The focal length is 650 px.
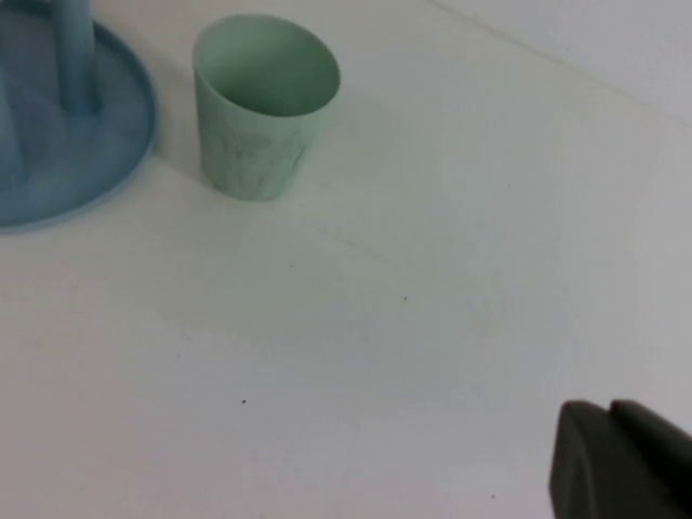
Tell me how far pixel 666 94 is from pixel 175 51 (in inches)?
15.75

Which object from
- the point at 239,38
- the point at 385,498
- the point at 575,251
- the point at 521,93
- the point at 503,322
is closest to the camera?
the point at 385,498

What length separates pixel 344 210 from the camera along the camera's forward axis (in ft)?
1.369

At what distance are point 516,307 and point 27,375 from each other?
0.278 m

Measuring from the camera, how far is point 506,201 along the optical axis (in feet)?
1.511

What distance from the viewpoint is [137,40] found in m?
0.454

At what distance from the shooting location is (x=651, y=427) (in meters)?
0.103

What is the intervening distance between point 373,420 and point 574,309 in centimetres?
16.3

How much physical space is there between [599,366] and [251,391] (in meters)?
0.216

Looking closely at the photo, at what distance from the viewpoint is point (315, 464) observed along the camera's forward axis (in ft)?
1.070

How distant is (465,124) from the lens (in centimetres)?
49.4

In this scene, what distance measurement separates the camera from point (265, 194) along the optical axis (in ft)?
1.291

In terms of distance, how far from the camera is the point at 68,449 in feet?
0.983

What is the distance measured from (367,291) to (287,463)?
0.114m

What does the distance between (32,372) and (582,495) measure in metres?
0.281

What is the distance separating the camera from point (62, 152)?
1.254ft

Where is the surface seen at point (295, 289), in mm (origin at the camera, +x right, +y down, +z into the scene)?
(-28, 9, 376)

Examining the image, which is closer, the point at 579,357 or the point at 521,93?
the point at 579,357

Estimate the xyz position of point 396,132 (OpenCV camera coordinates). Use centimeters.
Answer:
(3.7, -10.1, 47.0)

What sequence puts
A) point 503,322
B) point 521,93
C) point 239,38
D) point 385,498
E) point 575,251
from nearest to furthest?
point 385,498
point 239,38
point 503,322
point 575,251
point 521,93

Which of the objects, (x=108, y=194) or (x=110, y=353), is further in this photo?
(x=108, y=194)

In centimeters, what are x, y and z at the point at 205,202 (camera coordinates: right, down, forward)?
(-8.2, -4.2, 39.2)

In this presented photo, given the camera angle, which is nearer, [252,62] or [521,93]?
[252,62]
